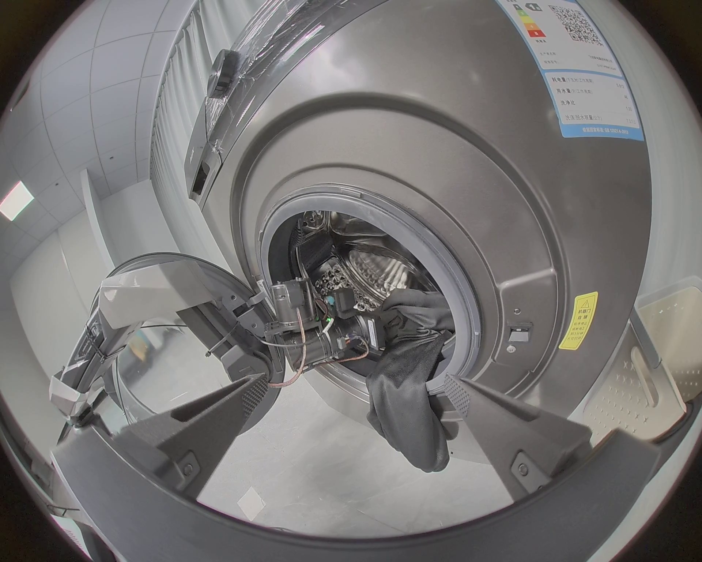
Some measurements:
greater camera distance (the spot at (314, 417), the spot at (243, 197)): the spot at (314, 417)
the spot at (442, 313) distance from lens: 330 mm
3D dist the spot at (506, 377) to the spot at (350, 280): 484 mm
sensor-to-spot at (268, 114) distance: 128 mm
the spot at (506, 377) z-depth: 146 mm
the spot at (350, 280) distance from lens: 593 mm
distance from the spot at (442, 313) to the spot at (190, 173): 545 mm
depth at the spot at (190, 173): 260 mm
